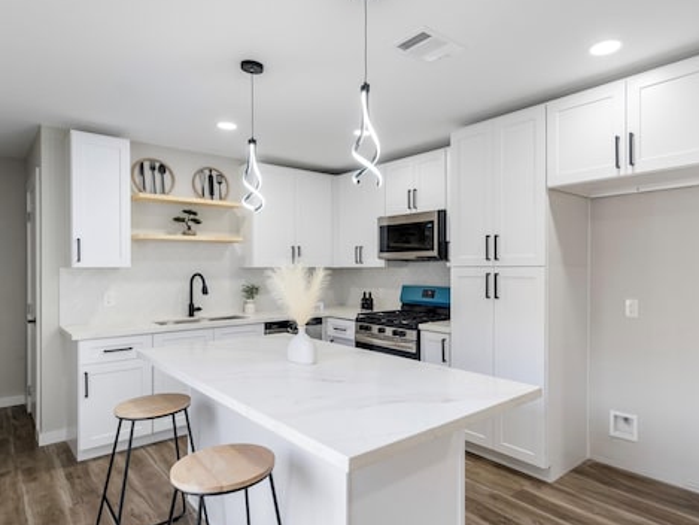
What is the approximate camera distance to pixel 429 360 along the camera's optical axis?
11.9 ft

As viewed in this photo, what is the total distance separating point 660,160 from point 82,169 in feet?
12.9

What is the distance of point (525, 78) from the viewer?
2.70 m

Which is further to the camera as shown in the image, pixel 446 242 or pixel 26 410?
pixel 26 410

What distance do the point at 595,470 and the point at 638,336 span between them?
962 mm

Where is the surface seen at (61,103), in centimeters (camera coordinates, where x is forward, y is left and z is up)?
(337, 189, 104)

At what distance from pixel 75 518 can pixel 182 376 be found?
4.47 ft

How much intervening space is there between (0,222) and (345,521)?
4.96 meters

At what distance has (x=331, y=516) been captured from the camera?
1.59 meters

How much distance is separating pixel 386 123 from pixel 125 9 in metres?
1.89

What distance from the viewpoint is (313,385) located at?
6.17ft

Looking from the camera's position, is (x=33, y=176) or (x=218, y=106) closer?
(x=218, y=106)

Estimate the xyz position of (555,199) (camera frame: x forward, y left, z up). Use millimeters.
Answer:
(2936, -1327, 406)

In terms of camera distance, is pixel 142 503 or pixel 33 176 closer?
pixel 142 503

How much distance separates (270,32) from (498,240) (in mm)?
1869

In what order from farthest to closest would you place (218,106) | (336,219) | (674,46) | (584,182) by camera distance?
(336,219) → (218,106) → (584,182) → (674,46)

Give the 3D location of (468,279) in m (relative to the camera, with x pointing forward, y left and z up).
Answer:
(3.36, -0.87, -0.13)

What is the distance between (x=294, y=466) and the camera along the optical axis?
71.8 inches

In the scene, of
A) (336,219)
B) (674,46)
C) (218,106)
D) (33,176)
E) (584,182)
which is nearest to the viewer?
(674,46)

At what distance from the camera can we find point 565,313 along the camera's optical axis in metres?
3.01

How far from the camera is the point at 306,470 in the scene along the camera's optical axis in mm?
1742

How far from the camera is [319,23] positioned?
7.22 ft

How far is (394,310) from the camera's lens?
4.75 meters
